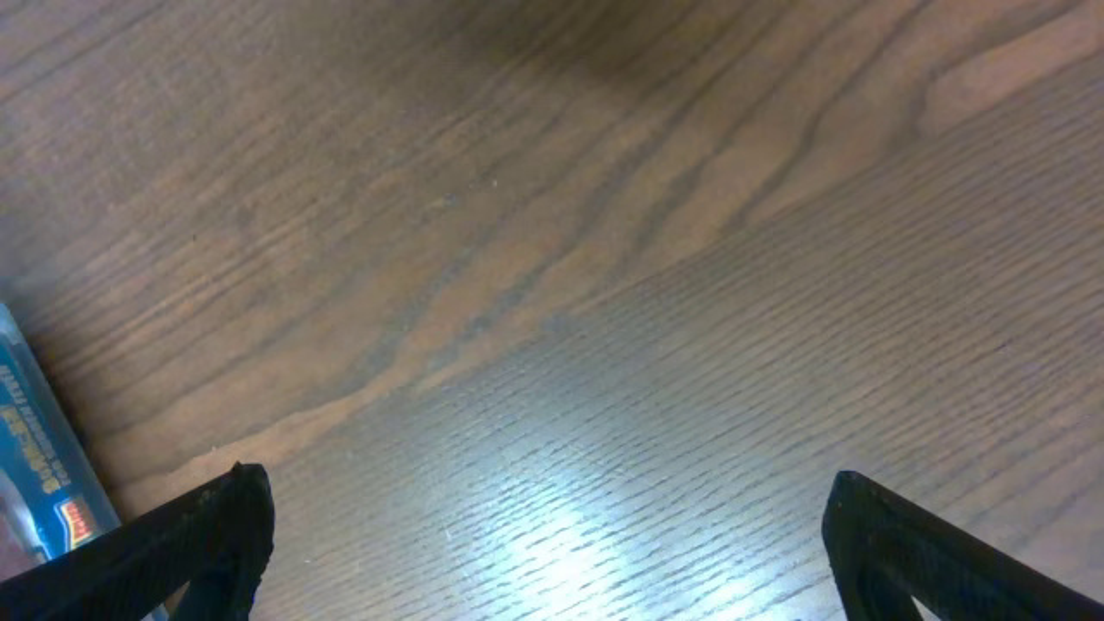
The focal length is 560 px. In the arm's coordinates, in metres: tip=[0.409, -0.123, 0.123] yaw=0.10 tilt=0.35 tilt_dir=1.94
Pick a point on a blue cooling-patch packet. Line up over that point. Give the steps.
Blue cooling-patch packet: pixel (56, 508)
Going straight down, the gripper lands at: (580, 364)
Error right in the picture ≈ -0.222 m
Error up in the picture ≈ -0.063 m
Picture right, in the arm's axes = (cos(yaw), sin(yaw)) = (cos(0.10), sin(0.10)) = (0.995, 0.100)
Picture up, in the arm's axes = (-sin(yaw), cos(yaw)) = (-0.100, 0.995)
Move = error right × picture right + error up × picture up = -0.222 × (0.995, 0.100) + (-0.063) × (-0.100, 0.995) = (-0.215, -0.085) m
New position = tip + move = (0.409, -0.123) + (-0.215, -0.085) = (0.194, -0.208) m
Length of the move = √((-0.215)² + (-0.085)²) = 0.231 m
Lined up before the move (within 0.02 m)? 0.231 ≥ 0.02, so no
